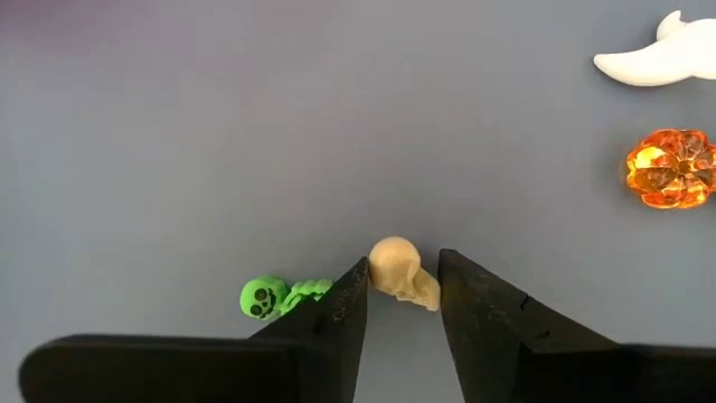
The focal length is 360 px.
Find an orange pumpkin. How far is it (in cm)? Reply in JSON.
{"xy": [669, 168], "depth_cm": 10.2}
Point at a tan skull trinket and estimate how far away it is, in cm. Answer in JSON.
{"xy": [404, 272], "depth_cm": 10.0}
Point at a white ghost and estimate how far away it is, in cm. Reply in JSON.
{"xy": [660, 62], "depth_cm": 10.5}
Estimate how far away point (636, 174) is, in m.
0.106
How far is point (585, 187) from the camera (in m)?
0.112
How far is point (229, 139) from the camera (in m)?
0.115
